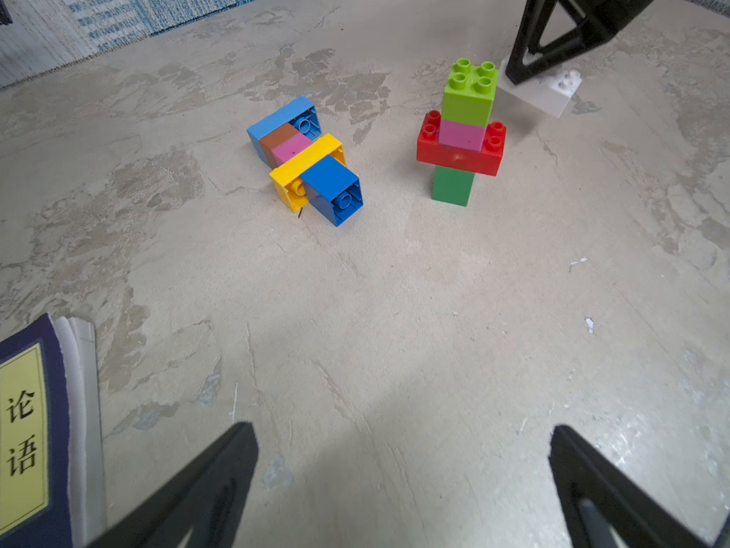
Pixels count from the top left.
the white brick at 546,91 L/R: right
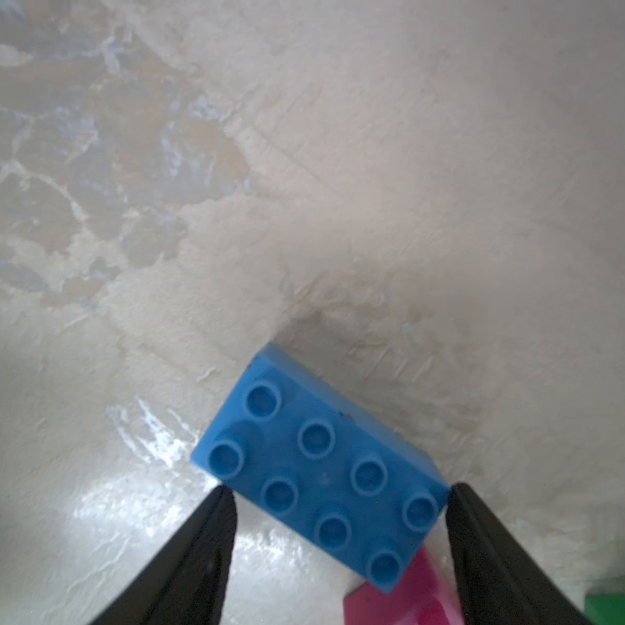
the pink brick at 404,605 L/R: right
